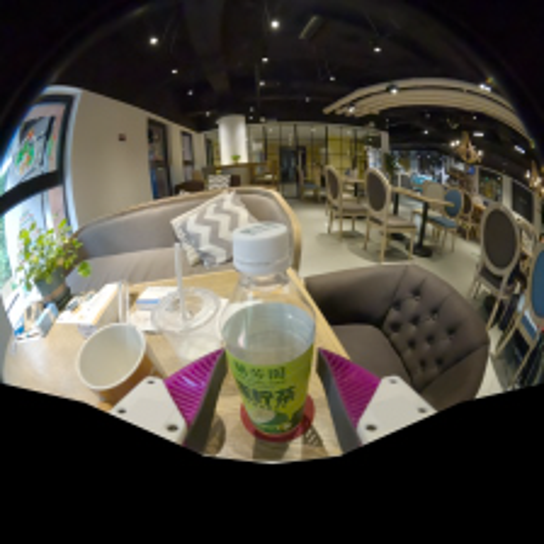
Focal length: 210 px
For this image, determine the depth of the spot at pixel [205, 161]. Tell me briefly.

Roughly 5.38 metres.

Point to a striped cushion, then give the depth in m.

[214, 224], 1.12 metres

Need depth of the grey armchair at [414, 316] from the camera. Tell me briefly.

Its depth is about 0.55 metres.

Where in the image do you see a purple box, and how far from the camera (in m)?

This image doesn't seem to have a purple box in it.

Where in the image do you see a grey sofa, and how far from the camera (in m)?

[146, 231], 1.28 metres

